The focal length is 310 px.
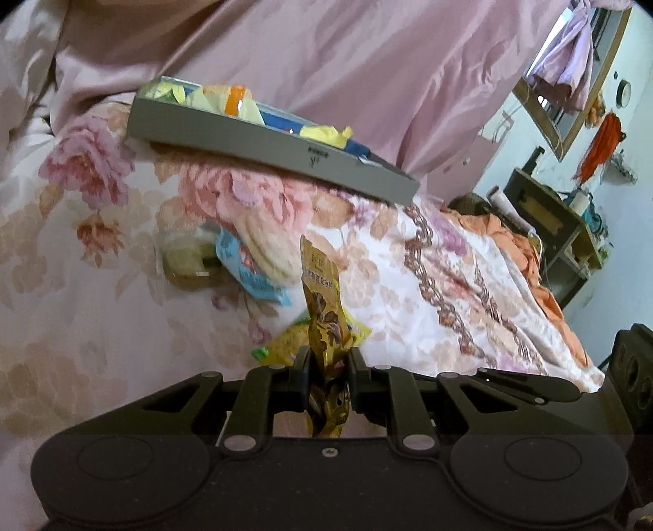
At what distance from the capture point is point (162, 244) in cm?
22.3

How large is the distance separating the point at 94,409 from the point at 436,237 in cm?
44.3

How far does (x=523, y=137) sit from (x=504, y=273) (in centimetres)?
69.3

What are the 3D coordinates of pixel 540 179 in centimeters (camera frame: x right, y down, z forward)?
(96.2, -47.2, 109.7)

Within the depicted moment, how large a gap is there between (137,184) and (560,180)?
175.8cm

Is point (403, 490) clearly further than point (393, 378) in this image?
No

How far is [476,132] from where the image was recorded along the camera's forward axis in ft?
2.300

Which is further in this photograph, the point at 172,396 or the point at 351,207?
the point at 351,207

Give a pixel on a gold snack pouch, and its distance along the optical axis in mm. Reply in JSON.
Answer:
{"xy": [323, 302], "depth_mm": 137}

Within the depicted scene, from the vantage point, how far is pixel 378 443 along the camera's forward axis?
60 millimetres

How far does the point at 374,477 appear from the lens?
0.050 meters

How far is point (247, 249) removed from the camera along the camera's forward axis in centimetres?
22.4

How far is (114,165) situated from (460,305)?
450mm

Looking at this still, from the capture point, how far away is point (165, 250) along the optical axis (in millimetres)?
216

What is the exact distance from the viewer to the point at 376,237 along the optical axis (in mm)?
390

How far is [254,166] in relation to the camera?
0.281 meters

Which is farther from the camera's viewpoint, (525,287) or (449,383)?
(525,287)

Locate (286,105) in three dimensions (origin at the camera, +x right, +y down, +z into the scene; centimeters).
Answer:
(-8.0, -32.7, 49.5)

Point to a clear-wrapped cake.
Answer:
[184, 262]
